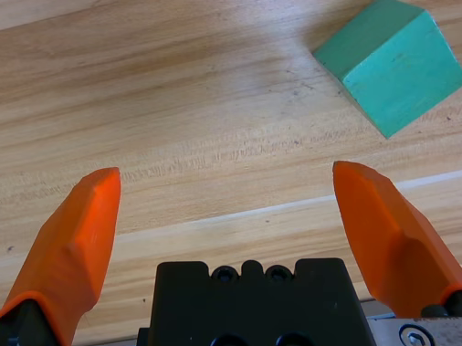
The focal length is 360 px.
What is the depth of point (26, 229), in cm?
23.8
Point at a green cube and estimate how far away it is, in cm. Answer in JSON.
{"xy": [391, 64], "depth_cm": 14.6}
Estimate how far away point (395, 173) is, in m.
0.225
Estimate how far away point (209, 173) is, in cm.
22.0
